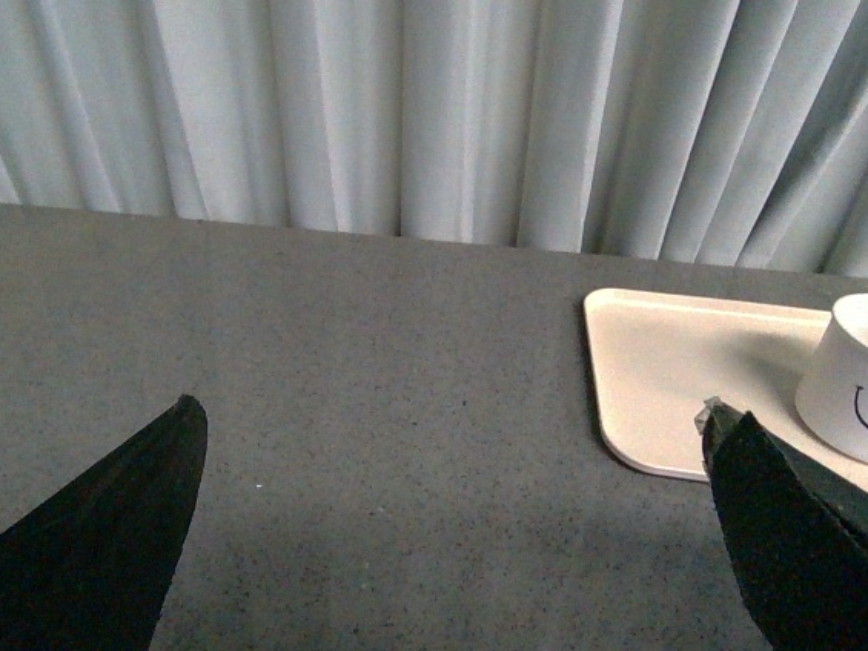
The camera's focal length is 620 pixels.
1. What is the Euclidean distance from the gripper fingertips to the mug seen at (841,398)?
Estimated at 418 millimeters.
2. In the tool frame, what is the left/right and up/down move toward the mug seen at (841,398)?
Move 287 millimeters right and 193 millimeters down.
